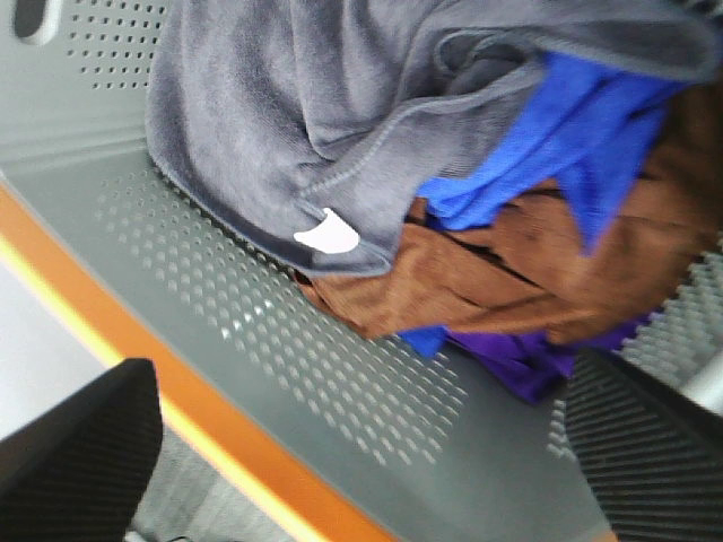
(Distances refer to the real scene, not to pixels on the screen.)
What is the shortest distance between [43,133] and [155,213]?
79mm

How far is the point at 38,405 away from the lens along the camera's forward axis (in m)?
0.381

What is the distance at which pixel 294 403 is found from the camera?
0.284 meters

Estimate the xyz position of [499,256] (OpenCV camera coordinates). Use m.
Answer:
(0.084, 0.006, 0.333)

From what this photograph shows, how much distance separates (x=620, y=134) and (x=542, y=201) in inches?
1.97

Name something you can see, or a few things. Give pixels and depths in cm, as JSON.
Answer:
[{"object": "grey perforated basket", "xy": [284, 360], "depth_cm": 30.4}, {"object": "towel", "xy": [304, 112], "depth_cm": 31.9}]

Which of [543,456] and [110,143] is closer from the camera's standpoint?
[543,456]

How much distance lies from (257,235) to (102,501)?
26.2cm

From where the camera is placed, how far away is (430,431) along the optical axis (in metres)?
0.307

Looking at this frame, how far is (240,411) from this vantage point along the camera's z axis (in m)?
0.264

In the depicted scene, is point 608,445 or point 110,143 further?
point 110,143

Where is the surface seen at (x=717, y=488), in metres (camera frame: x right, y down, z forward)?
(0.048, 0.032, 0.075)

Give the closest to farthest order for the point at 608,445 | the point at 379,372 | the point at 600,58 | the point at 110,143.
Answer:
the point at 608,445
the point at 600,58
the point at 379,372
the point at 110,143

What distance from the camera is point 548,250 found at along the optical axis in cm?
29.3

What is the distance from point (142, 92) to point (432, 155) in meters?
0.215

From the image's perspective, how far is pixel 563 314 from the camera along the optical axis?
0.993 ft

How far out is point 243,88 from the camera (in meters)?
0.320

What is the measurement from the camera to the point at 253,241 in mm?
350
